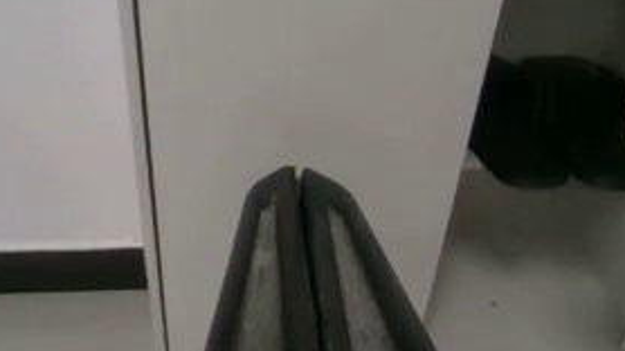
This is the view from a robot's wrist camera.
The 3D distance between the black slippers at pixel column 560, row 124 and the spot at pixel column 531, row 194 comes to 12.3 in.
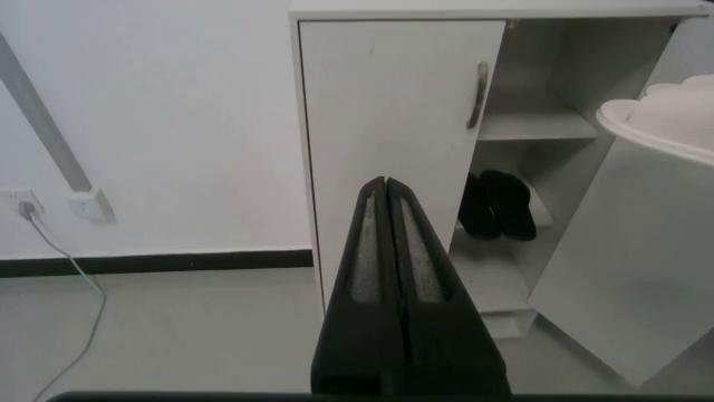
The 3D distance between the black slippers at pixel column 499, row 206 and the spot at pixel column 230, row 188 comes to 26.1 in.
